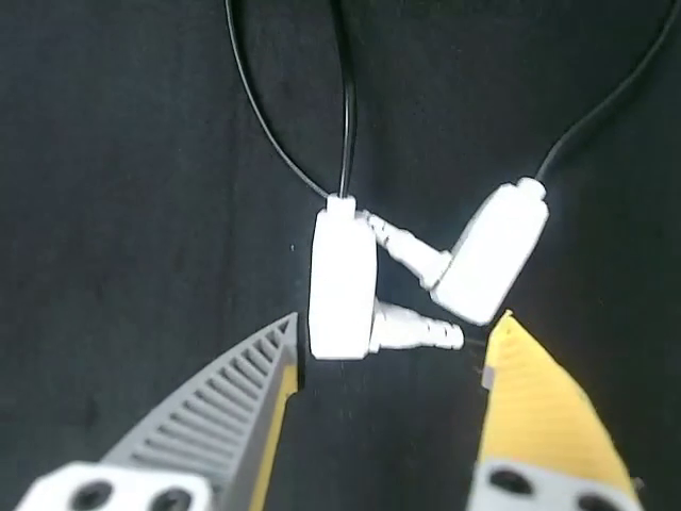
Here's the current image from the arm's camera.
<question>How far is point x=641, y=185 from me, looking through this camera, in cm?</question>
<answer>18.6 cm</answer>
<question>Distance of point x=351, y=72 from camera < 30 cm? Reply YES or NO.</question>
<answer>YES</answer>
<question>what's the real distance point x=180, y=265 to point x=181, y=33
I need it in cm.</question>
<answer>9.0 cm</answer>
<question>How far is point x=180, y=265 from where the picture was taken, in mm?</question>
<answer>191 mm</answer>
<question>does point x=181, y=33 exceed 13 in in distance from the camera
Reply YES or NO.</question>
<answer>NO</answer>
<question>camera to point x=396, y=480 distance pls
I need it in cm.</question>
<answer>19.4 cm</answer>
